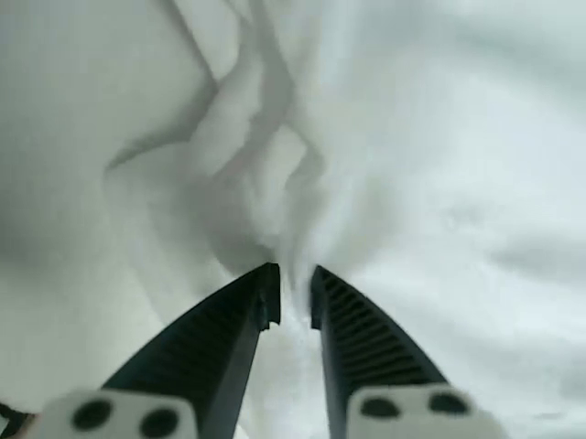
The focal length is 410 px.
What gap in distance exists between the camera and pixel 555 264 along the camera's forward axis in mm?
133

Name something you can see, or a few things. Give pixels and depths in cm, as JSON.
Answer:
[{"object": "white shirt", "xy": [274, 209], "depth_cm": 12.0}]

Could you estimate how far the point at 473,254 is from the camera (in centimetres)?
13.2

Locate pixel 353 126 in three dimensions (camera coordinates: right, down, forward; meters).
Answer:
(0.015, -0.026, 0.114)

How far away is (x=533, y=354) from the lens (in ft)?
0.48

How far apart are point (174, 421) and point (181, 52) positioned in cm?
8.1

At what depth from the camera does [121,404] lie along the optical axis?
7.4 centimetres

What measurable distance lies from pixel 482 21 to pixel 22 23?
0.11 m

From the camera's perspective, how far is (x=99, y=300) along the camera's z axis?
12.6 centimetres

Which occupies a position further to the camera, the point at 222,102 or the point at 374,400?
the point at 222,102

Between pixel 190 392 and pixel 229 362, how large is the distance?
0.036 feet

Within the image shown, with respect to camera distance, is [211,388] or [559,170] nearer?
[211,388]

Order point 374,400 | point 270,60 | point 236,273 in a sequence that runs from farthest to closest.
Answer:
point 236,273 → point 270,60 → point 374,400

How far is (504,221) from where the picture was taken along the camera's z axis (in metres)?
0.13

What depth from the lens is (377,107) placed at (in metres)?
0.11

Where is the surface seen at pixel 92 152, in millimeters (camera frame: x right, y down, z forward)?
(-55, -18, 109)

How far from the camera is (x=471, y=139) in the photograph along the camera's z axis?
0.12 meters

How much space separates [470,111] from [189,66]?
2.95 inches
